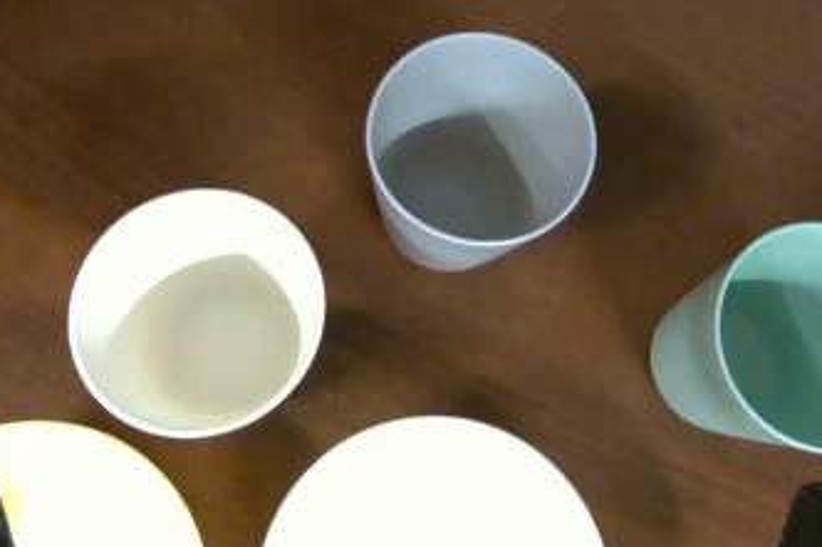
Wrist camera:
### A curtain is raised over the photo from its bottom edge. Which of the white cup near [481, 117] or the green cup near [798, 342] gets covered first?
The green cup

### Does the green cup near [798, 342] come before or after the image centre in a right-to-left scan?
Before

### Slicing the image top to bottom at a point between the green cup near [798, 342] and the white cup near [481, 117], would the green cup near [798, 342] be in the right or left half?
Right

### If the image were displayed upside down on a monitor, which of the white cup near [481, 117] or the green cup near [798, 342] would a viewer see further down the screen?
The white cup

